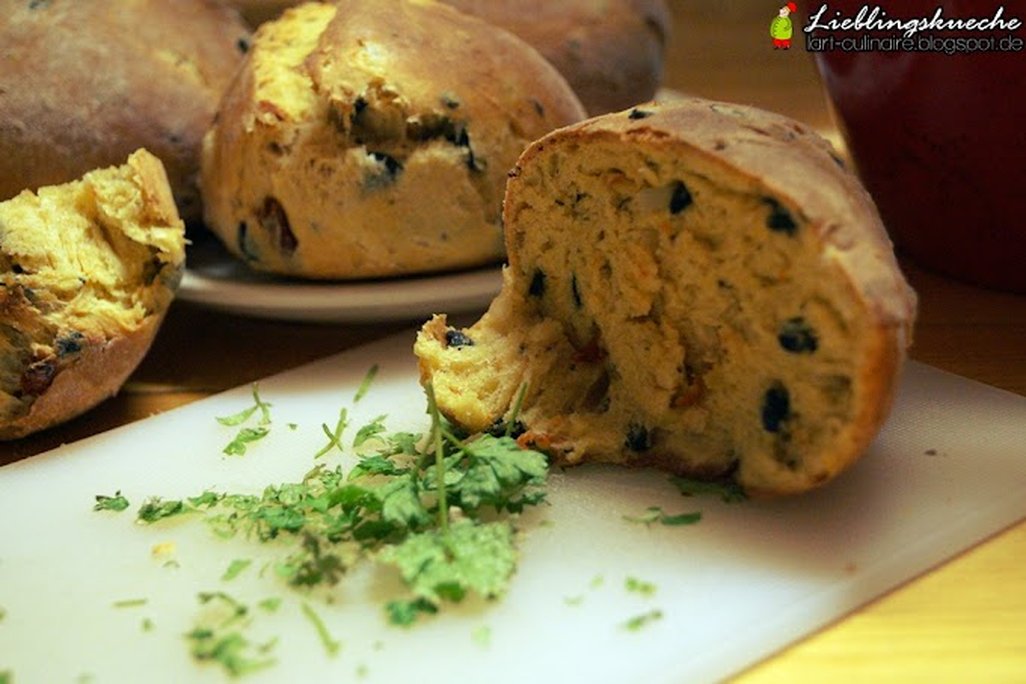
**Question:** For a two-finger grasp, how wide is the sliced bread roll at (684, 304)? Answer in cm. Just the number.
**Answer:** 11.4

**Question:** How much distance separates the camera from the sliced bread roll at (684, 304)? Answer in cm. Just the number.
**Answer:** 40.4

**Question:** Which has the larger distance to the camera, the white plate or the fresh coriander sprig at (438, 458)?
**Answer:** white plate

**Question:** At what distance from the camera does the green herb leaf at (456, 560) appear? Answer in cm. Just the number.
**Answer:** 37.1

